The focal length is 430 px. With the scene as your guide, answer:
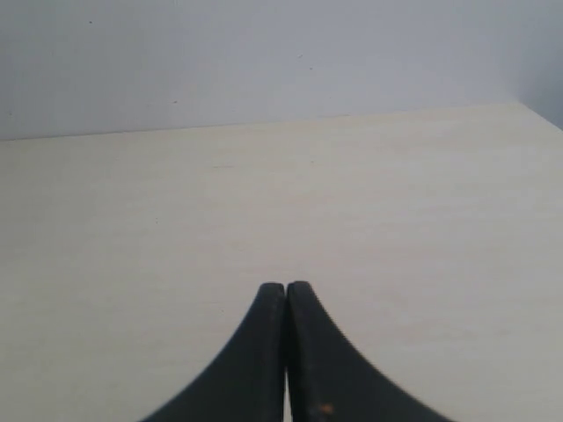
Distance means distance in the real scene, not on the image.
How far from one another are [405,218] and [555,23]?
0.420 m

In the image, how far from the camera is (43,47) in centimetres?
60.4

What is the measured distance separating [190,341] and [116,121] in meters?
0.446

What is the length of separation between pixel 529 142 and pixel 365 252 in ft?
1.087

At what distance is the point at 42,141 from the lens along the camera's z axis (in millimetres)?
662

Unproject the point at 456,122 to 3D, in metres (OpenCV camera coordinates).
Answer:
(0.265, -0.107, 0.653)

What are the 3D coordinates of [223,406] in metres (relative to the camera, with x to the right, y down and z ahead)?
(-0.008, 0.031, 0.064)

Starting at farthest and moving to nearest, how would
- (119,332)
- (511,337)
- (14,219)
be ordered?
(14,219) → (119,332) → (511,337)

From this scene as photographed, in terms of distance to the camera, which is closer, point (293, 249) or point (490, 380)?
point (490, 380)

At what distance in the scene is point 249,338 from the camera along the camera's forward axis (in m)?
0.086

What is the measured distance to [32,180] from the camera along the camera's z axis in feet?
1.846

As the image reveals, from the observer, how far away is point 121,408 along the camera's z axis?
0.288 metres

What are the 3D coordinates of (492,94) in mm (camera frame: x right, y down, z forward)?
(333, -156, 686)

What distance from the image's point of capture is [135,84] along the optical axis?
640 millimetres

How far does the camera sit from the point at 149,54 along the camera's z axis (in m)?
0.617

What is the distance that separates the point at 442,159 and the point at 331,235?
217 millimetres

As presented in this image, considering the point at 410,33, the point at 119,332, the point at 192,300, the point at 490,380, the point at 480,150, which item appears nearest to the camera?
the point at 490,380

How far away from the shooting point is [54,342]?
1.110ft

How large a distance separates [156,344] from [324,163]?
12.50 inches

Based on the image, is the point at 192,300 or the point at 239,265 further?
the point at 239,265

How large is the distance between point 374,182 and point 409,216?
0.076 meters

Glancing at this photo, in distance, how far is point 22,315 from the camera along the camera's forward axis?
0.365m

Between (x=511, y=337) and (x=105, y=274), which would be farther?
(x=105, y=274)
